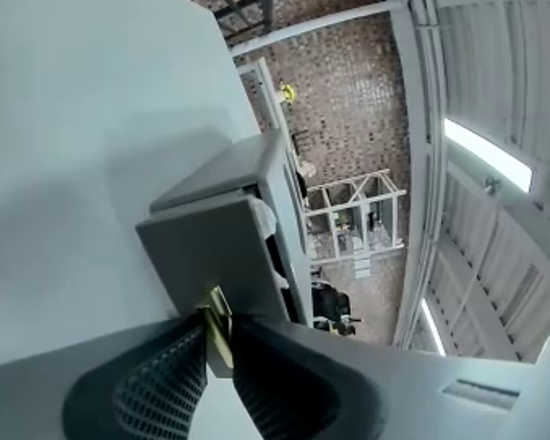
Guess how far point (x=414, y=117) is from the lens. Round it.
2.96 m
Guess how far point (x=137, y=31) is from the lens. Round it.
0.13 m
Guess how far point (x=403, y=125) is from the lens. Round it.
3.07 m
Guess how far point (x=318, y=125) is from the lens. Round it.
3.05 m
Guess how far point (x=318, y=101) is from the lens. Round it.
2.87 m
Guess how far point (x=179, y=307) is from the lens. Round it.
0.13 m
